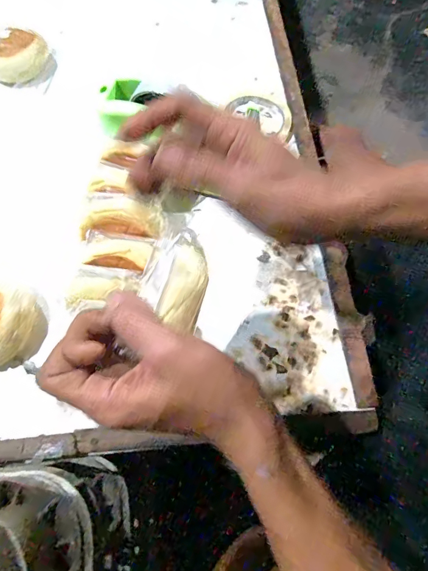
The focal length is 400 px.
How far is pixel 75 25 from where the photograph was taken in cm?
57.8

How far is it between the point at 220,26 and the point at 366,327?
1.684 ft

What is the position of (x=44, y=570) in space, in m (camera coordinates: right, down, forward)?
(-0.104, 0.173, 0.251)

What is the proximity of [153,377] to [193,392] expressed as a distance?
0.075 feet

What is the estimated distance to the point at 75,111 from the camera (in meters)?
0.551

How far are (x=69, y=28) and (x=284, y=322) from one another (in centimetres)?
54.6

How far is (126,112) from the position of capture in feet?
1.321

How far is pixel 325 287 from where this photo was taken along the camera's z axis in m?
0.456

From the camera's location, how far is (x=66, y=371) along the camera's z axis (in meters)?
0.220

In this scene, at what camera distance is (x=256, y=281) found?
45.9 cm

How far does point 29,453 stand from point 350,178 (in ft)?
1.244

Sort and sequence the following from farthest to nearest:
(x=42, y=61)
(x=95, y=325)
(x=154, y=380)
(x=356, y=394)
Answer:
1. (x=42, y=61)
2. (x=356, y=394)
3. (x=95, y=325)
4. (x=154, y=380)

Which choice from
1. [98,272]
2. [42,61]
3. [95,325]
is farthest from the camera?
[42,61]

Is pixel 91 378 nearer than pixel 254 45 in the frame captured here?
Yes

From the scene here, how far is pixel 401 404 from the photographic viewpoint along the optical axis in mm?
406

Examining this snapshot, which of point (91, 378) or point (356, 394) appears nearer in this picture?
point (91, 378)

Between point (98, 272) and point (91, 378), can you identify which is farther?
point (98, 272)

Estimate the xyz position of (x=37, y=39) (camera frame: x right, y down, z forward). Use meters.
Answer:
(-0.256, -0.357, 0.541)

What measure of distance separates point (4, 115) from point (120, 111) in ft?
0.832

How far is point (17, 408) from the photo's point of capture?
1.410ft

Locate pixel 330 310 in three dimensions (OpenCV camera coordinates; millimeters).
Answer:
(129, 26, 449)

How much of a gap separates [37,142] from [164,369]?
48.1 cm

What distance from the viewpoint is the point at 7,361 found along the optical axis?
409 mm
